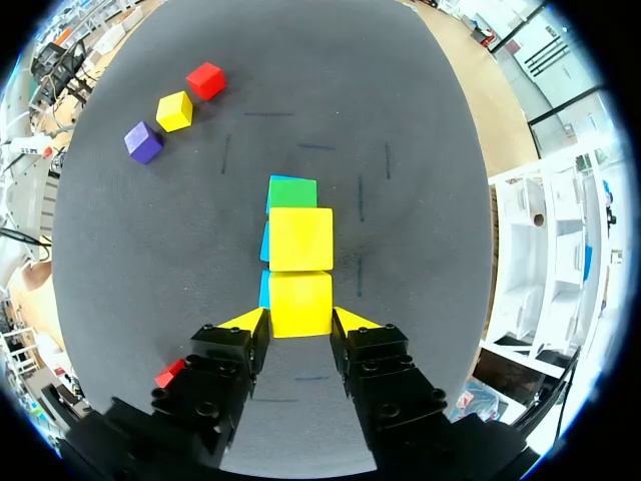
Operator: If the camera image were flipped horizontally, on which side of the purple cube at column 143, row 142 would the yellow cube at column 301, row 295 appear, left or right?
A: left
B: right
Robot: A: left
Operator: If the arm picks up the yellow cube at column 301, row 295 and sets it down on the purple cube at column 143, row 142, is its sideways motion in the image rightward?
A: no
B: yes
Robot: A: no
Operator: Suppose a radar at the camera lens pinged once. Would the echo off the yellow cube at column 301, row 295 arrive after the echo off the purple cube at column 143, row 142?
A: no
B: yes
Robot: A: no
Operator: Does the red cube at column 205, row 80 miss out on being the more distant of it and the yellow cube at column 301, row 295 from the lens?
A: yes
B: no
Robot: B: no
